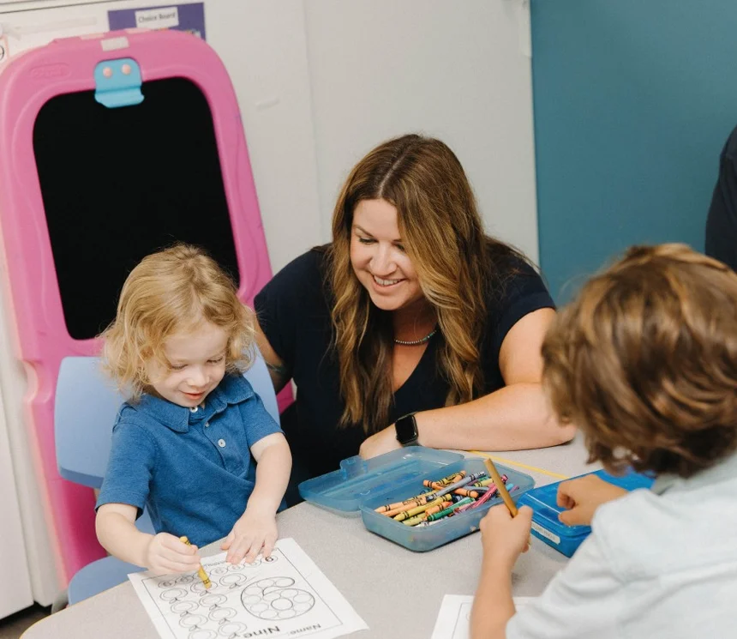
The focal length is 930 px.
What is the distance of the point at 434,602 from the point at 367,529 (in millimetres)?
224

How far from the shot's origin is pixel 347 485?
57.1 inches

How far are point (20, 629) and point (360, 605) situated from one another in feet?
4.79

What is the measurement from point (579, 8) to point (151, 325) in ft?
6.77

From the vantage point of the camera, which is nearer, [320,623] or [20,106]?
[320,623]

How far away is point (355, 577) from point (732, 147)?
4.89 feet

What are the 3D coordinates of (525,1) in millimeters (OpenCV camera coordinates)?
(511, -1034, 3033)

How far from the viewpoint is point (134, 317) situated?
1433 millimetres

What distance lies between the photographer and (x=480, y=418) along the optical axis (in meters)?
1.59

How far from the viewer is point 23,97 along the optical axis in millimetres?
1842

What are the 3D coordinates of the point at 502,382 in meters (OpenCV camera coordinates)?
(0.26, 0.12, 1.80)

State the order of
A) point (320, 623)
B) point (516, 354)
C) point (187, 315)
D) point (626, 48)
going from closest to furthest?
point (320, 623)
point (187, 315)
point (516, 354)
point (626, 48)

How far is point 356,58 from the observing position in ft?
8.78

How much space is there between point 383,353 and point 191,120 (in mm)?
738

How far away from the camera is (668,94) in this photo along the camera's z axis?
277cm

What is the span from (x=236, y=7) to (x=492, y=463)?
1.49m

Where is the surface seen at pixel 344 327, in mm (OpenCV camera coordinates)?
(-48, 15, 1821)

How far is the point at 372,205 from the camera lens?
1.70 meters

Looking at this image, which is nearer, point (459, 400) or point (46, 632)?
point (46, 632)

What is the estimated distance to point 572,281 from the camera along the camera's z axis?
104 cm

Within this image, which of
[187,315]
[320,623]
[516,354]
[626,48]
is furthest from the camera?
[626,48]

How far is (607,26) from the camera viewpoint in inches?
113

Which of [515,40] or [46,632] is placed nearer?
[46,632]
